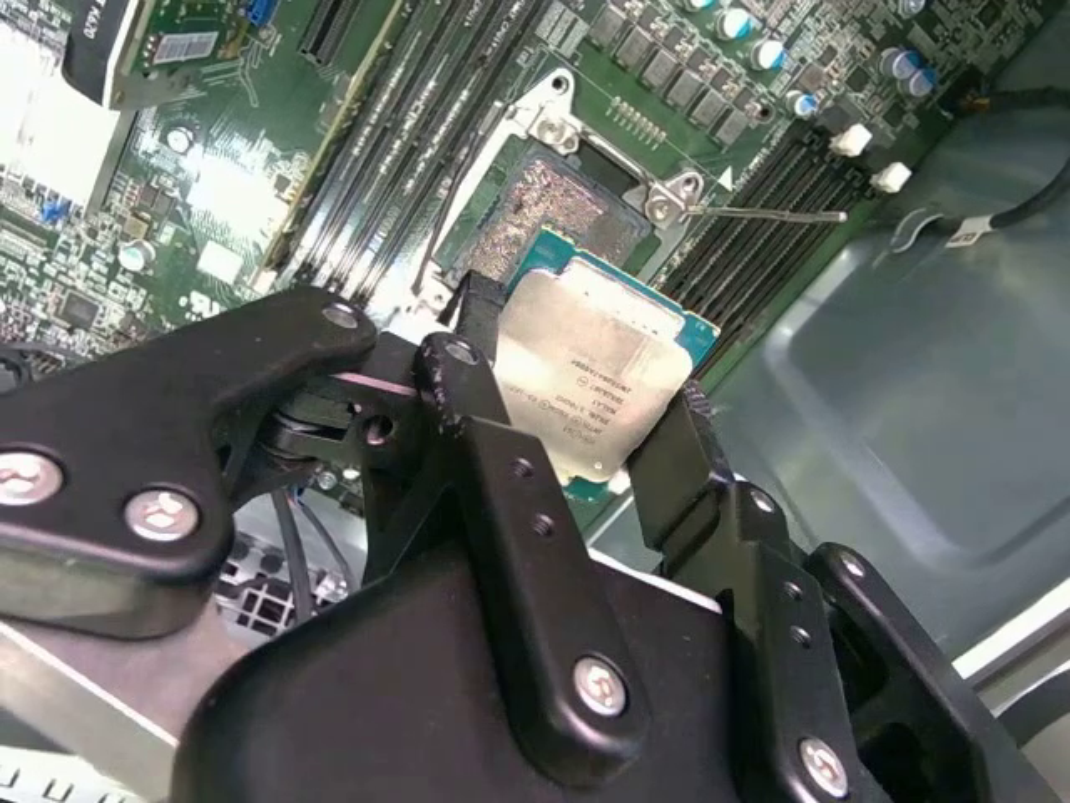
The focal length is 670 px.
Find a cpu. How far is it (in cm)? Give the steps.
Position in the image: (594, 377)
Edges: (500, 319), (660, 416)
Size in the image = √((660 - 500)² + (416 - 319)²) = 187 px
Actual size ≈ 4.2 cm
Distance from the camera = focal length × actual size / size in the image = 670 × 4.2 / 187 = 15.0 cm
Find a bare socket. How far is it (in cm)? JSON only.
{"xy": [560, 208], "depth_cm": 23.1}
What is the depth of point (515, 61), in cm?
21.1
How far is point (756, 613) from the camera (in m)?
0.090
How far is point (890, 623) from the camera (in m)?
0.107
